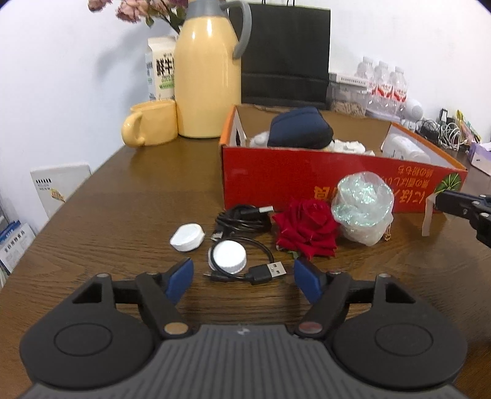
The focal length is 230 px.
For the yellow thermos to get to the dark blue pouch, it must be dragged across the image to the right.
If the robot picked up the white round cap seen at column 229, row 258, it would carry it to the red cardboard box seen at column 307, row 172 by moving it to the right in the frame.
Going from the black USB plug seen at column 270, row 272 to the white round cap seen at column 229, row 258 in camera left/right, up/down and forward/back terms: 3 cm left, 1 cm up and 1 cm forward.
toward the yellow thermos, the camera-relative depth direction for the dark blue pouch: farther
